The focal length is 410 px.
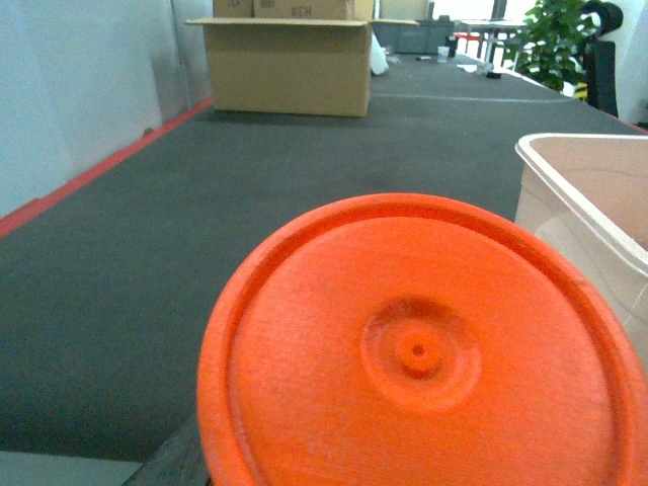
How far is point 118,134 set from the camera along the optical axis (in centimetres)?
93.0

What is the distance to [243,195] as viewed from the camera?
2.328ft

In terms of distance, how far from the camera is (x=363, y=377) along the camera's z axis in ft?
0.235

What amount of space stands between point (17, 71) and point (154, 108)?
1.421 ft

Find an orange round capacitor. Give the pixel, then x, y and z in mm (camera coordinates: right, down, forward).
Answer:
[415,354], at (15, 18, 72)

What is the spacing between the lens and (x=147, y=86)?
3.410 feet

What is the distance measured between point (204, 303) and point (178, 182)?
379mm

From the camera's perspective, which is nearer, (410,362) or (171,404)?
(410,362)

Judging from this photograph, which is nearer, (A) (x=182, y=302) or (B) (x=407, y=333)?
(B) (x=407, y=333)

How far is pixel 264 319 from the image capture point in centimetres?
7.5

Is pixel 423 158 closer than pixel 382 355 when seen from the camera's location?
No

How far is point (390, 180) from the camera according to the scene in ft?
2.561

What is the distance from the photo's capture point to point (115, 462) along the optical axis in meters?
0.315

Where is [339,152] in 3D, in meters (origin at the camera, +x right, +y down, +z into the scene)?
(0.015, -0.226, 0.919)

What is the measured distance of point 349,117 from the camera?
46.97 inches

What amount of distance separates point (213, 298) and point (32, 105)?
528mm

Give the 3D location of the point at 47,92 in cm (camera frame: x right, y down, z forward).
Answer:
(-50.3, -28.3, 71.8)
